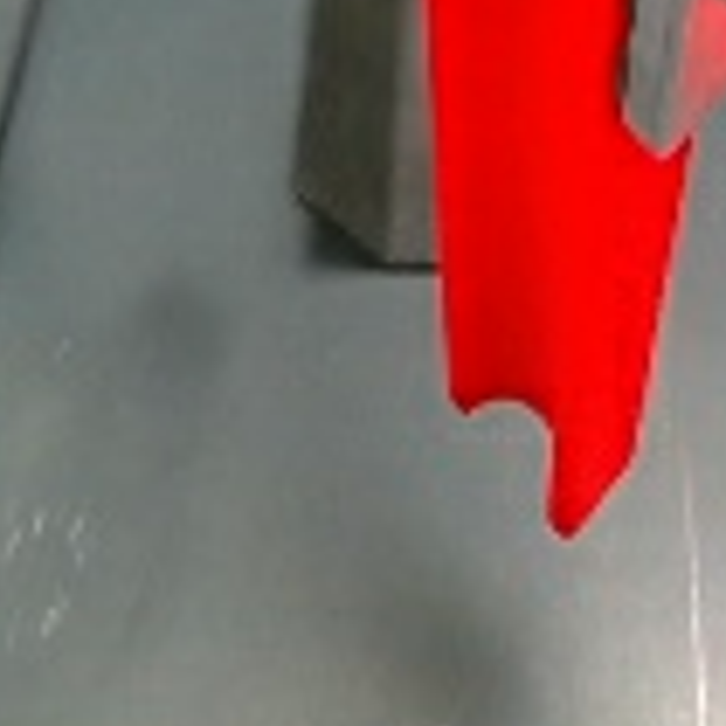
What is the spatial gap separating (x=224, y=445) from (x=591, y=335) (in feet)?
0.65

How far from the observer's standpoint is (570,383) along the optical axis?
0.21 m

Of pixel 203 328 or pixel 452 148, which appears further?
pixel 203 328

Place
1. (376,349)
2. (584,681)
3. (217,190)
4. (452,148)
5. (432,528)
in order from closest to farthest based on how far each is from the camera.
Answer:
(452,148) < (584,681) < (432,528) < (376,349) < (217,190)

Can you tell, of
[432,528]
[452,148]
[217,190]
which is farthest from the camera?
[217,190]

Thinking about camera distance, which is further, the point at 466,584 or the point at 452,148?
the point at 466,584

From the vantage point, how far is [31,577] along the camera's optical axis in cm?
36.0

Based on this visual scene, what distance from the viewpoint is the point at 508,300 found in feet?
0.71

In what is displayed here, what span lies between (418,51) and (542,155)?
242mm

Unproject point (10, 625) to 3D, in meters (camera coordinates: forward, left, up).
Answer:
(0.355, 0.107, -0.059)

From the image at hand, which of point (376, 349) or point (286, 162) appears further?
point (286, 162)

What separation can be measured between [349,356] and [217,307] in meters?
0.05

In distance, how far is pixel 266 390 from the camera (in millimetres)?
374

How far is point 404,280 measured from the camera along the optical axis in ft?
1.26

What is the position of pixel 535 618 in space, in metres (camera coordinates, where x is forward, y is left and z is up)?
(0.337, -0.053, -0.058)

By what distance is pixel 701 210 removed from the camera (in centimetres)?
38.1

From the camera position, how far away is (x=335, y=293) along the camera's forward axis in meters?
0.39

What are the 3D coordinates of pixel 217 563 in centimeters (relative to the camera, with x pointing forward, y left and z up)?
(35.5, 4.4, -4.6)

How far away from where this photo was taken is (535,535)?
13.62 inches

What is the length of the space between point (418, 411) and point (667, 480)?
0.08m

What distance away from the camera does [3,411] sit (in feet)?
1.25

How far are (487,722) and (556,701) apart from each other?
0.02m

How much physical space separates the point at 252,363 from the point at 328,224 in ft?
0.16
